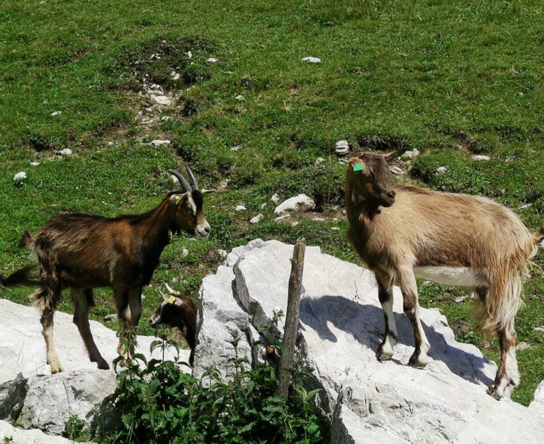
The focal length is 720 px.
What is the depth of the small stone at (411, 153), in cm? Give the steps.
Edges: (401, 156), (419, 151)
Actual span ≈ 40.3 cm
Span in the image = sqrt((419 - 401)^2 + (156 - 151)^2) = 19 px
Distance from the camera = focal length * actual span / span in the image = 720 * 40.3 / 19 = 1527.2 cm
